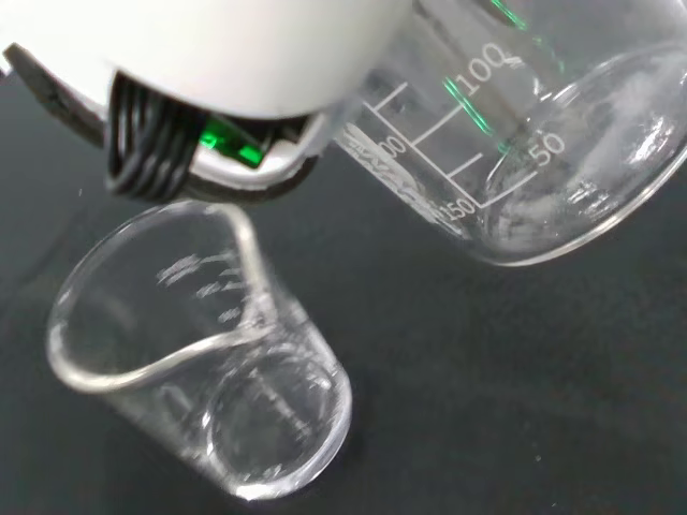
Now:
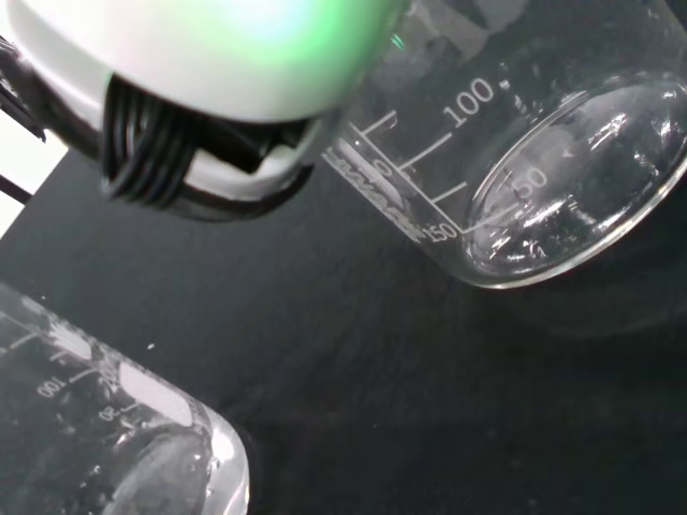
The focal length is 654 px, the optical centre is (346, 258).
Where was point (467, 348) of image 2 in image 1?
[499, 354]
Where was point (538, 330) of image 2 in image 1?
[544, 356]
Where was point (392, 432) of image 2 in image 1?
[449, 392]
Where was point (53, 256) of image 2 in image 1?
[79, 158]
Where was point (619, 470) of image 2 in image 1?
[581, 437]
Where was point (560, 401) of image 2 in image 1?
[554, 397]
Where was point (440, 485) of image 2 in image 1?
[482, 426]
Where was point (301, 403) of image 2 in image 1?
[380, 359]
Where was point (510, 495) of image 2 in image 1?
[523, 438]
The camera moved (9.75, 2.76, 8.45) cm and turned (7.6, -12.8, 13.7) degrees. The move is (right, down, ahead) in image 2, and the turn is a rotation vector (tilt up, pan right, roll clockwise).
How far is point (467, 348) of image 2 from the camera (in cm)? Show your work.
Same point in image 1: (499, 354)
Lens distortion: small
Corrected for the turn = (499, 354) rotated by (-7.6, 12.8, -13.7) degrees = (702, 394)
Shift in x = 702 - 467 = 235 px
Pixels from centre = 702 - 346 = 356 px
Depth = (focal length * move right - pixels from centre * move ahead) / shift = (654 * 9.75 - 356 * 8.45) / 235 = (6376.5 - 3008.2) / 235 = 3368.3 / 235 = 14.3 cm
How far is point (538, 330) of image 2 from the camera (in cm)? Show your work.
Same point in image 1: (544, 356)
Lens distortion: small
Corrected for the turn = (544, 356) rotated by (-7.6, 12.8, -13.7) degrees = (757, 386)
Shift in x = 757 - 538 = 219 px
Pixels from centre = 757 - 346 = 411 px
Depth = (focal length * move right - pixels from centre * move ahead) / shift = (654 * 9.75 - 411 * 8.45) / 219 = (6376.5 - 3472.95) / 219 = 2903.55 / 219 = 13.3 cm
